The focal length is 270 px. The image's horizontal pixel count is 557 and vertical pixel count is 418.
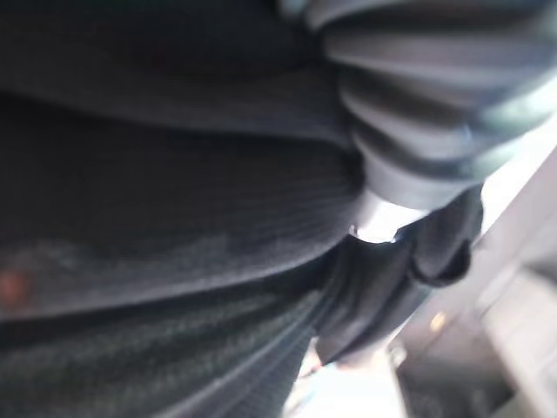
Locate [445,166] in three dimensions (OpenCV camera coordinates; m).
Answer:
(0.040, -0.014, 0.067)

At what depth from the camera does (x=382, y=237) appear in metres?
0.09

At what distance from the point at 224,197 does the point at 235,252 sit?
0.047 ft

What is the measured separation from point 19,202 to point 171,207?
2.5cm

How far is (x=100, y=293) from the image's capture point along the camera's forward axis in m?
0.06

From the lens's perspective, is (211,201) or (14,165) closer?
(14,165)

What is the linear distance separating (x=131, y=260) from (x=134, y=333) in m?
0.03

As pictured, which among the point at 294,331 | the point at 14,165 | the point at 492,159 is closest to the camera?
the point at 14,165

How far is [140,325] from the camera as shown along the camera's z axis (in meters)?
0.07

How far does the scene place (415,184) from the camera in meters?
0.07

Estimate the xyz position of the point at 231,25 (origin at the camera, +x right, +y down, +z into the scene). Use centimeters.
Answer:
(-1.2, -4.3, 5.9)

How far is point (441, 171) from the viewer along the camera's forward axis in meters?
0.07

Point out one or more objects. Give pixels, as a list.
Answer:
- black folds (173, 219)

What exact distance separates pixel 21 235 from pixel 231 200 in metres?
0.04

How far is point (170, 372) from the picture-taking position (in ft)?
0.24

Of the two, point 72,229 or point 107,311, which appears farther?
point 107,311

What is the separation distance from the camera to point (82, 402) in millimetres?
65

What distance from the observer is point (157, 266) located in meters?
0.06
